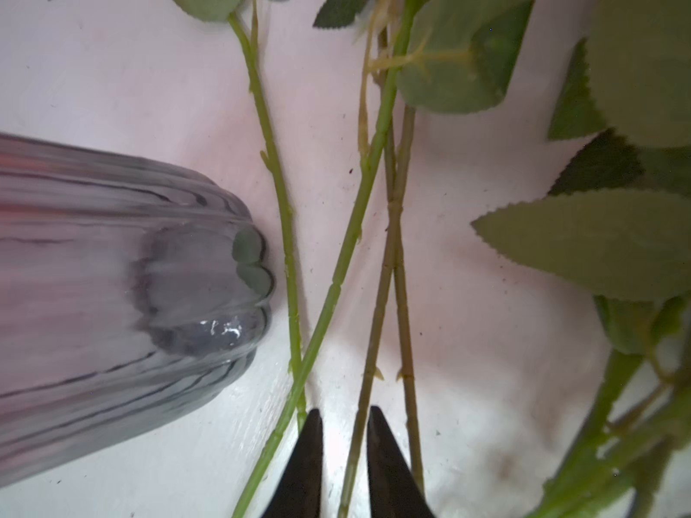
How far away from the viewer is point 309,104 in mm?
145

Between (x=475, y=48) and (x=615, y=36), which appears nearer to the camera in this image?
(x=615, y=36)

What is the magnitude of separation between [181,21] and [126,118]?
0.199 ft

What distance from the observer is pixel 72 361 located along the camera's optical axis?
0.065m

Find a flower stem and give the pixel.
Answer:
[373,342]

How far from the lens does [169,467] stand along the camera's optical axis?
0.519ft

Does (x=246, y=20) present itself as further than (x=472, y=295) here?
Yes

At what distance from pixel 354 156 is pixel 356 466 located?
0.453 feet

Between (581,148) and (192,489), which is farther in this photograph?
(192,489)

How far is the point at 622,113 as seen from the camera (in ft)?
0.252

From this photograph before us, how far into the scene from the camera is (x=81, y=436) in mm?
79

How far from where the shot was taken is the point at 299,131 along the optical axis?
0.146m

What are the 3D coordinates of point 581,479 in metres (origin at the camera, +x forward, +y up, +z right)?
(0.093, -0.065, 0.074)

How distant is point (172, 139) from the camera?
161 mm

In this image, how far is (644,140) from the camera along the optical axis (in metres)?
0.079

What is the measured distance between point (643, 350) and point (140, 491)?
24.1 cm

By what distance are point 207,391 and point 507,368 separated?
125 millimetres

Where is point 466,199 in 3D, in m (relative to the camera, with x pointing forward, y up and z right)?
(0.129, 0.025, 0.053)
